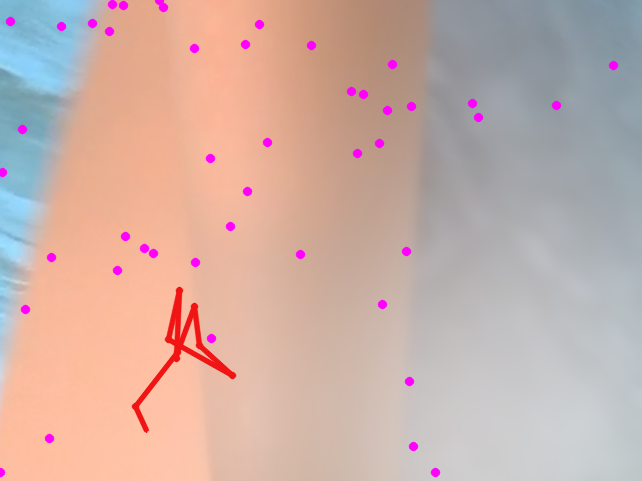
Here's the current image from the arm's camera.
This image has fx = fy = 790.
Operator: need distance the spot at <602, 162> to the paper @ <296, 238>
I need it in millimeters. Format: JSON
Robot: {"result_mm": 77}
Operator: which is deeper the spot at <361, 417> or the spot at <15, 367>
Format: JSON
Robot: {"result": "spot at <15, 367>"}
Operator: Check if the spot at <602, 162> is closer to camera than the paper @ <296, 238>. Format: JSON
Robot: {"result": false}
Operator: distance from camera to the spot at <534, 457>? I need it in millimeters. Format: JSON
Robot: {"result_mm": 113}
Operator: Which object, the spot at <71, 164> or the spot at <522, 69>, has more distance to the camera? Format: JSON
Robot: {"result": "spot at <71, 164>"}
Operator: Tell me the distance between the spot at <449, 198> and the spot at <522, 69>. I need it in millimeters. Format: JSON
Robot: {"result_mm": 21}
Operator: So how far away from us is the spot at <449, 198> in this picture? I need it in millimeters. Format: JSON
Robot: {"result_mm": 123}
